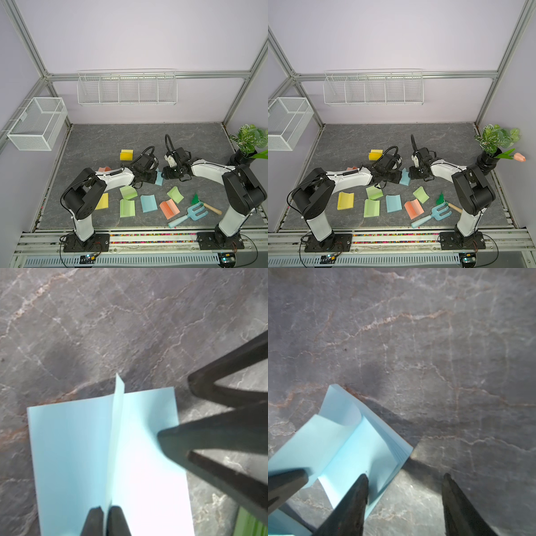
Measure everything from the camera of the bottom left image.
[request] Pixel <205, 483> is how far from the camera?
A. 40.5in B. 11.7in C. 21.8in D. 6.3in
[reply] D. 6.3in
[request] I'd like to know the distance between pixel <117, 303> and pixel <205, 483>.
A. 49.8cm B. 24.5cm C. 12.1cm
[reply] C. 12.1cm
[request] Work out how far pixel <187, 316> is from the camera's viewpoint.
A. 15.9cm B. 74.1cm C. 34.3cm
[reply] A. 15.9cm
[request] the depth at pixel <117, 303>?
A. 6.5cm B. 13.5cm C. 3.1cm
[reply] B. 13.5cm
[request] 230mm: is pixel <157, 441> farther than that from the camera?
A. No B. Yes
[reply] A. No
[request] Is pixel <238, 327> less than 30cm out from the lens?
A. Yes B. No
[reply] A. Yes
